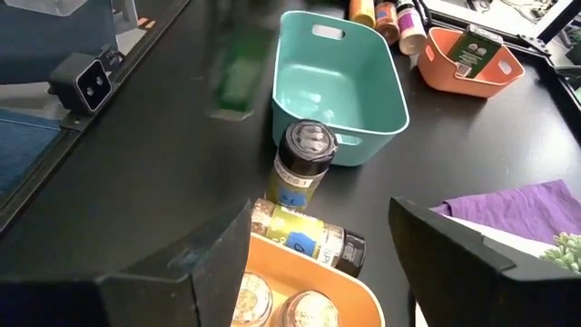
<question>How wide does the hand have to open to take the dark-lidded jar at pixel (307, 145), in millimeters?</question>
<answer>42 millimeters</answer>
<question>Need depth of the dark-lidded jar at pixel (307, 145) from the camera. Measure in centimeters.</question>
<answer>I'd say 22.7 centimeters.</answer>
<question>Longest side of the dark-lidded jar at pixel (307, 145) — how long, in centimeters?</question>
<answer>Best guess, 8.4 centimeters.</answer>
